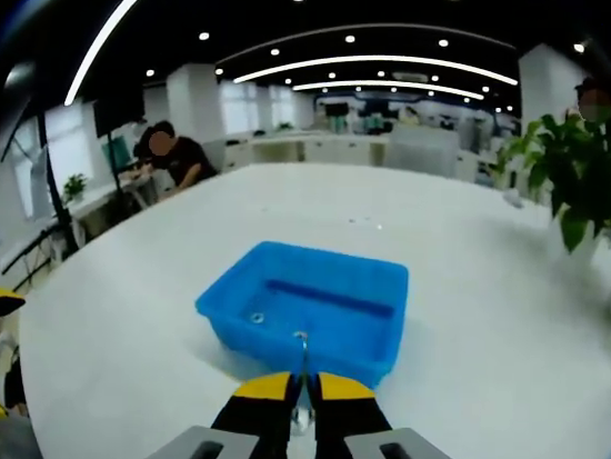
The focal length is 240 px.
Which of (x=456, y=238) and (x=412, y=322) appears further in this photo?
(x=456, y=238)

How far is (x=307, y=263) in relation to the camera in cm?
26.1

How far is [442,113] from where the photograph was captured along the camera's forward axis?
13.248 ft

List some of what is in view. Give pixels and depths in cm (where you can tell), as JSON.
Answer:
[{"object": "blue container", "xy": [354, 358], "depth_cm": 13.5}, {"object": "tweezers", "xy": [304, 373]}]

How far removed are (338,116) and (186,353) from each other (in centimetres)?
535.3

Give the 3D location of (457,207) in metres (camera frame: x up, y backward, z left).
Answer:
(0.068, -0.519, -0.392)

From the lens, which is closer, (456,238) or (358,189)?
(456,238)

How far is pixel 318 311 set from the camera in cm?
24.2

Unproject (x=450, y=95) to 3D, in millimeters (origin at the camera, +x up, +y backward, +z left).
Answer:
(2981, -3722, -3056)

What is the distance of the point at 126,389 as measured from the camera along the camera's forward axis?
141 millimetres

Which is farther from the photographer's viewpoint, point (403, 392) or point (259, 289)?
point (259, 289)

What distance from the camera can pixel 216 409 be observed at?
0.14 metres

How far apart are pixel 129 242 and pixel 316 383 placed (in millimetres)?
567

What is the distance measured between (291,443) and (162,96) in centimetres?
497.4

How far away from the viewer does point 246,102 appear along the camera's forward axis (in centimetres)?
469.5

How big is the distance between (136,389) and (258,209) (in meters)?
0.45

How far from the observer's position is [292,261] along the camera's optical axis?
267 mm

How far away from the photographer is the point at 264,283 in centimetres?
28.3
